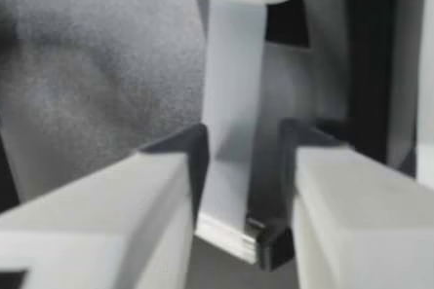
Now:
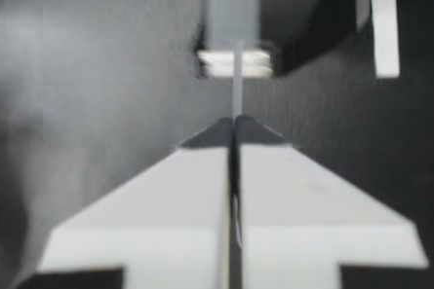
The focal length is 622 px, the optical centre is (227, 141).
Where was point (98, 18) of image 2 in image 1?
[122, 54]
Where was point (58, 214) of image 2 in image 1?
hidden
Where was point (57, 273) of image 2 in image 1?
on the gripper
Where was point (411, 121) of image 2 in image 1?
out of view
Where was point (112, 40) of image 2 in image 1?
[137, 80]
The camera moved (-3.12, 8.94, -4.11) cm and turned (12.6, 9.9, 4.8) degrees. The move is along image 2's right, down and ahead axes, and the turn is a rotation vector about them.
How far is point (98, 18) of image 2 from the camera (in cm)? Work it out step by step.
In image 1: (122, 54)
Lens distortion: small
Corrected for the turn = (122, 54) rotated by (-12.6, -9.9, -4.8) degrees = (6, 205)
Shift in y = 205 - 18 = 187 px
Pixels from centre = 205 - 141 = 64 px
Depth = (focal length · move down - pixels from centre · move ahead) / shift = (622 · 8.94 - 64 · (-4.11)) / 187 = (5560.68 - (-263.04)) / 187 = 5823.72 / 187 = 31.1 cm
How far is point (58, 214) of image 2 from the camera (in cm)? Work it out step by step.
In image 1: hidden, so can't triangulate
Depth ≈ 37.8 cm
